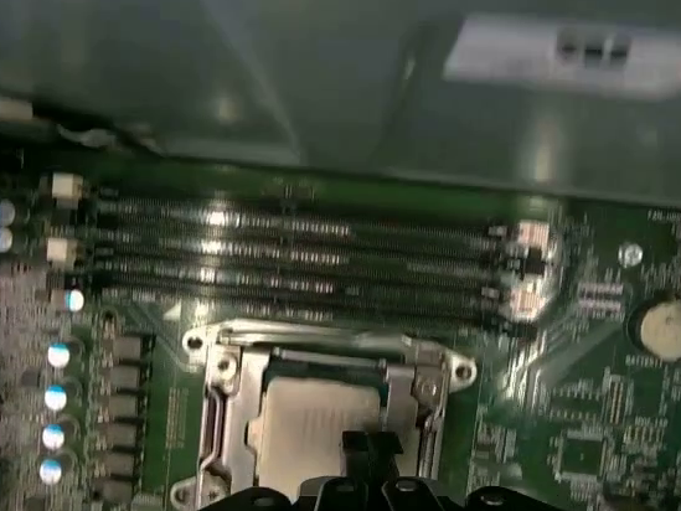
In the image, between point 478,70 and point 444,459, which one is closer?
point 478,70

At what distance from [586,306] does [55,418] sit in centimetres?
19.6

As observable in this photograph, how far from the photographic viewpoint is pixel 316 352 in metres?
0.17

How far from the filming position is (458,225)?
0.557 ft

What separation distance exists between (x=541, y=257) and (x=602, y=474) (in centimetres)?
8.6

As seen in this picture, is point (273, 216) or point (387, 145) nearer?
point (387, 145)

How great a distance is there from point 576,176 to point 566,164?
0.063 feet

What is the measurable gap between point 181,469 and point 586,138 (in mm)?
167

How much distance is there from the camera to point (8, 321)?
0.576 feet

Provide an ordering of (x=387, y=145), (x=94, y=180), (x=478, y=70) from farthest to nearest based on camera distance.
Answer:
(x=94, y=180) > (x=387, y=145) > (x=478, y=70)

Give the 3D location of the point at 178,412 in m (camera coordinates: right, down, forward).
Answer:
(-0.059, 0.057, 0.175)

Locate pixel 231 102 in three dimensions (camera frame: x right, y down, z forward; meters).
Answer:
(-0.023, -0.032, 0.104)

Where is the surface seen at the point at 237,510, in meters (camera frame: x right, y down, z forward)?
(-0.022, 0.054, 0.103)

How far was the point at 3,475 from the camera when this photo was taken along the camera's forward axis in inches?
6.99

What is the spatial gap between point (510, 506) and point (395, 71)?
9.3 centimetres

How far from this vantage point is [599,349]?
0.17 metres

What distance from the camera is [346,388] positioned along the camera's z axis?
0.17 meters

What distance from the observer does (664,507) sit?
0.572 ft

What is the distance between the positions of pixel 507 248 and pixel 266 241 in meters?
0.08

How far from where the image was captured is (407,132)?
0.11 metres

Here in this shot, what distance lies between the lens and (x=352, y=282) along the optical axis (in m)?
0.17

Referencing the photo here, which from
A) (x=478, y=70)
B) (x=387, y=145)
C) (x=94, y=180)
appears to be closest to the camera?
(x=478, y=70)

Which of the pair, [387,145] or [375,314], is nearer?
[387,145]
